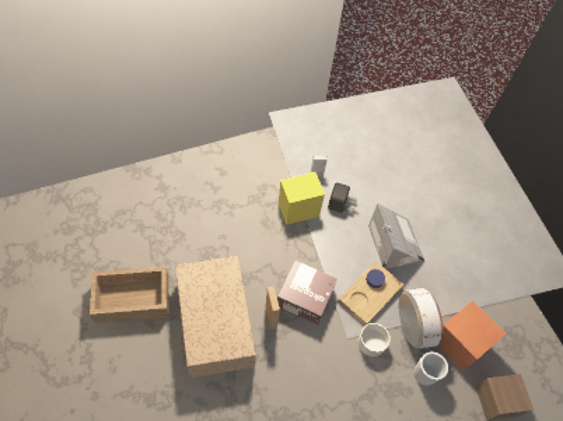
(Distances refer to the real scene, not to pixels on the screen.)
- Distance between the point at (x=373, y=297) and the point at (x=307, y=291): 11.0 cm
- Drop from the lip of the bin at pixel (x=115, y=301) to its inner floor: 3.4 cm
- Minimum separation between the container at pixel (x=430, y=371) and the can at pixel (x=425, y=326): 0.9 cm
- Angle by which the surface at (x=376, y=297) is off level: 1°
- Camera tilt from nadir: 30°
